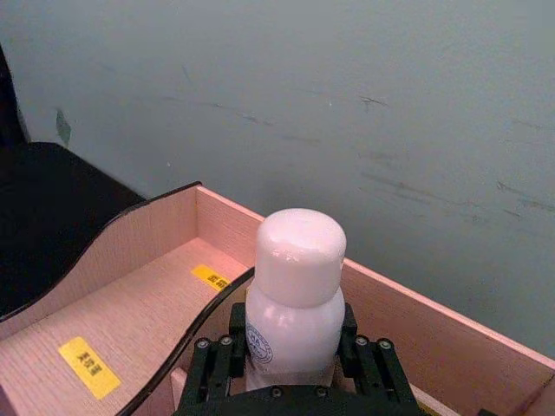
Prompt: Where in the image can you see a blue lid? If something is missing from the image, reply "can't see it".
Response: can't see it

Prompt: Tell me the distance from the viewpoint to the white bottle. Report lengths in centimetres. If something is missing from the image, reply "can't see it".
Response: 11.8 centimetres

